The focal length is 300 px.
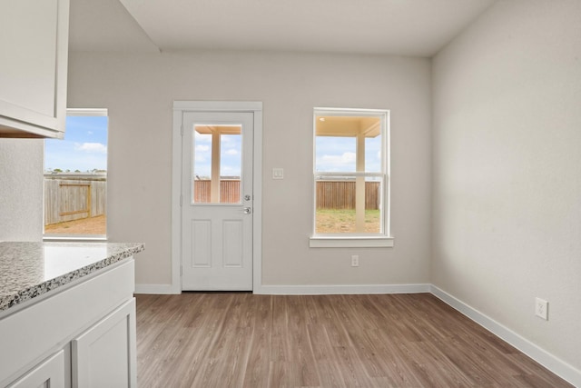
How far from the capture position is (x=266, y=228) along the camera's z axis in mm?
3379

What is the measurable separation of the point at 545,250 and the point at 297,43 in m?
2.81

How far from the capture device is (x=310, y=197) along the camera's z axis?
3406 millimetres

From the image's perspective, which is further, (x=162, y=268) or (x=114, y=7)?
(x=162, y=268)

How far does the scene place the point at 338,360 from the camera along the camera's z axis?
203 cm

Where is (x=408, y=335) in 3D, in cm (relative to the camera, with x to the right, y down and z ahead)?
(94, 112, 239)

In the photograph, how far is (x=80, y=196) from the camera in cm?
344

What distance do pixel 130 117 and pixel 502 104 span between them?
11.8ft

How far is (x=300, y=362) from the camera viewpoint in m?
2.00

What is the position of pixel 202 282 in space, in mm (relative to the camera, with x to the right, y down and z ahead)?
(-979, 985, 3377)

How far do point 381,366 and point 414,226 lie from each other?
1.88 m

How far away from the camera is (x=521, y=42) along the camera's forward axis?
2242 mm

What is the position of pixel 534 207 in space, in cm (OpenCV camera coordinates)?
(171, 10, 212)

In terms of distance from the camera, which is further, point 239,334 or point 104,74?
point 104,74

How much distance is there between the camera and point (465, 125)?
289 centimetres

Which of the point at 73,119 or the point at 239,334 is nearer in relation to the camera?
the point at 239,334

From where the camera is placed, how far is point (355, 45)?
3.23 meters

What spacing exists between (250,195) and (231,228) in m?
0.42

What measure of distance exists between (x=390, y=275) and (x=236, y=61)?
2985 mm

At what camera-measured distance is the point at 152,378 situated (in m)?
1.83

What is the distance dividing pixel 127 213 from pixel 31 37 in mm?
2521

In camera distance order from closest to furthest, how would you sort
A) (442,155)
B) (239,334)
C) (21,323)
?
(21,323), (239,334), (442,155)

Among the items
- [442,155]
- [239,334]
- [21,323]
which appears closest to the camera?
[21,323]
